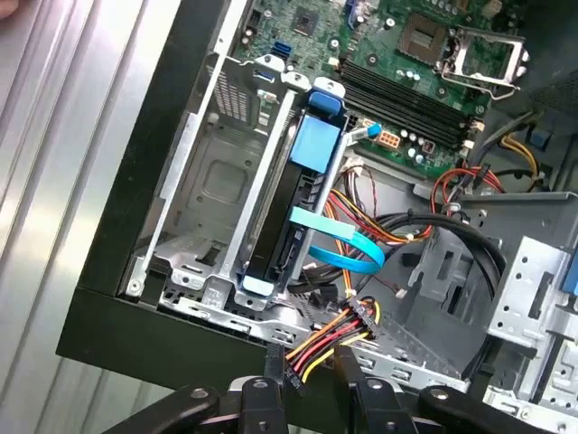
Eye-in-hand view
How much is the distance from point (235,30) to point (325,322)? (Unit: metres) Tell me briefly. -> About 0.202 meters.
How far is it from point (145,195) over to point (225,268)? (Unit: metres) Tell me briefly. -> ~0.057 meters
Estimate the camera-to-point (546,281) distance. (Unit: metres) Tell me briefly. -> Close to 0.210 meters.
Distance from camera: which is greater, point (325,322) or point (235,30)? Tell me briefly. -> It's point (325,322).
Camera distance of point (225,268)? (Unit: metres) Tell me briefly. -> Close to 0.196 meters.
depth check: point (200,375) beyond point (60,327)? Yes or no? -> No
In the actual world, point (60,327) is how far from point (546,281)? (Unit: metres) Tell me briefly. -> approx 0.401 meters
